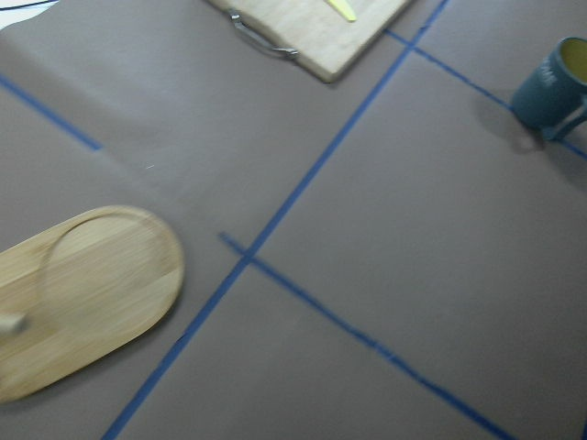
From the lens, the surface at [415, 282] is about 0.47 metres away.
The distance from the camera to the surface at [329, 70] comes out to 0.56 metres.
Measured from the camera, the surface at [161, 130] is 0.50 metres away.
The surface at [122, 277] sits 0.41 metres from the camera.
